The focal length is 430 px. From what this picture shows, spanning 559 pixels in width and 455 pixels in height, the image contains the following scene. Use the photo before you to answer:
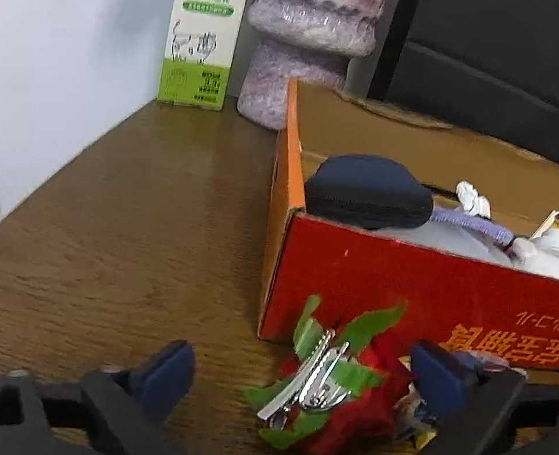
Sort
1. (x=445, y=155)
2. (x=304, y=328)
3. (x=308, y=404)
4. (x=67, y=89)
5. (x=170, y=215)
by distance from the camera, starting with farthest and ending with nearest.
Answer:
(x=67, y=89) → (x=445, y=155) → (x=170, y=215) → (x=304, y=328) → (x=308, y=404)

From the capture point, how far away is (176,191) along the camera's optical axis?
297 millimetres

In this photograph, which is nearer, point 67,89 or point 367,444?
point 367,444

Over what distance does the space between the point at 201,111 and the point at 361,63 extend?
0.20m

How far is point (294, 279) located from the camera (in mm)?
173

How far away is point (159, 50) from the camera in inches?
20.32

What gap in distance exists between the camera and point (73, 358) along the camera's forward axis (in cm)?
16.4

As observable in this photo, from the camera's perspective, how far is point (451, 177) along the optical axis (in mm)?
391

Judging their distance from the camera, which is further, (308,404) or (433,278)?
(433,278)

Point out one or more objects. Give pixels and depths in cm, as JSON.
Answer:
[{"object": "red-and-green fabric flower clip", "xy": [337, 397], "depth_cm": 14.1}, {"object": "wooden table", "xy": [88, 258], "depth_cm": 21.9}]

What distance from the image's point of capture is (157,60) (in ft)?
1.72

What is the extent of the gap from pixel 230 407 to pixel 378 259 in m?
0.09

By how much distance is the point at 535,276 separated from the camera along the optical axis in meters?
0.17

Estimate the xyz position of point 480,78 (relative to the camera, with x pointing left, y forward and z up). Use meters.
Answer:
(-0.198, 0.379, 0.150)

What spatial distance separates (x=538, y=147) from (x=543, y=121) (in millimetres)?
29

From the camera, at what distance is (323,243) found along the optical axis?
162 millimetres

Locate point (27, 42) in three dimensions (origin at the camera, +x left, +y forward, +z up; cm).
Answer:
(38.1, 52.5, 27.7)
